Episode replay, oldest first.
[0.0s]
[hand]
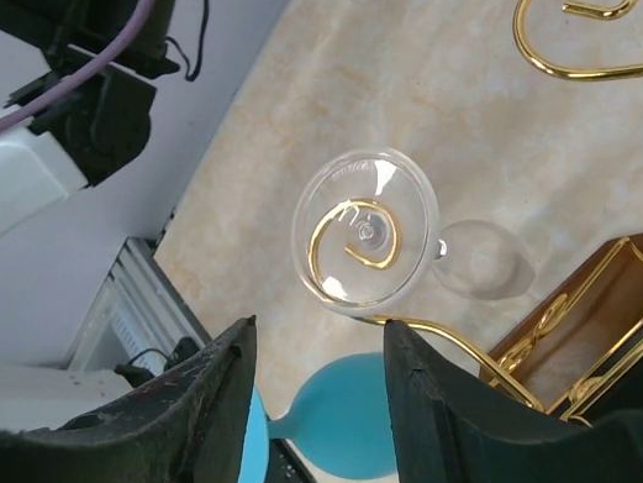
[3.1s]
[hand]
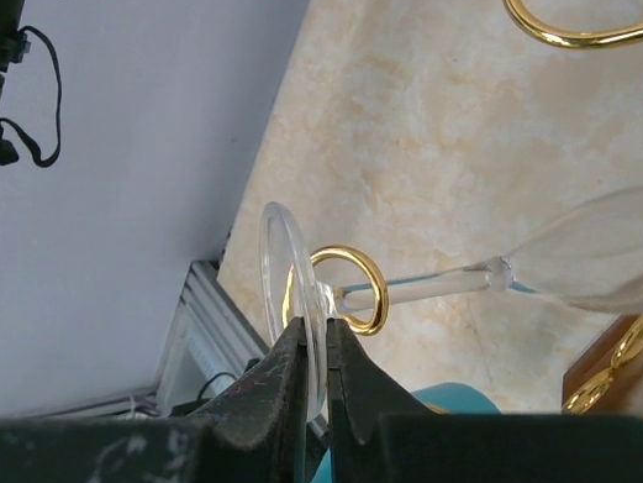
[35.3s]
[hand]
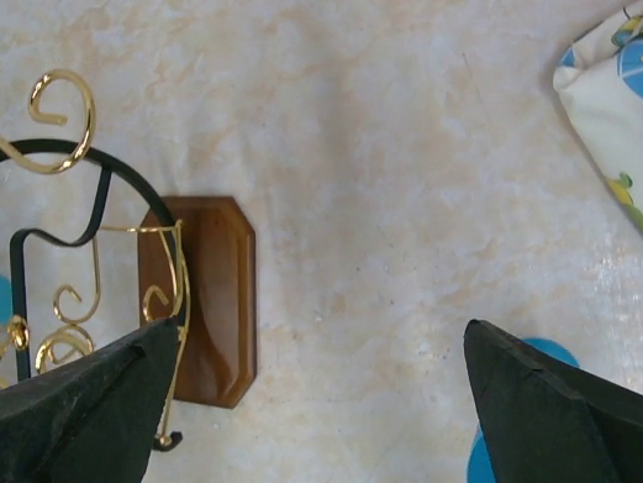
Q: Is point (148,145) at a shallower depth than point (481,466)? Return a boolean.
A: false
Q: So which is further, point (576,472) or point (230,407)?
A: point (230,407)
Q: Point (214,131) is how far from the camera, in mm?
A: approximately 489 mm
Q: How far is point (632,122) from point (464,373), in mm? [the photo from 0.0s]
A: approximately 381 mm
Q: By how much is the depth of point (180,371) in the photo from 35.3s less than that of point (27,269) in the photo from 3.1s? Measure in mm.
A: 122 mm
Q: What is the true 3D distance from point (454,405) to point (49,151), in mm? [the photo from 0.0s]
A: approximately 330 mm
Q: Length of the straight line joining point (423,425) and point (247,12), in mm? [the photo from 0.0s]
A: approximately 679 mm
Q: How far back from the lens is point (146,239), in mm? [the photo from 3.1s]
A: approximately 707 mm
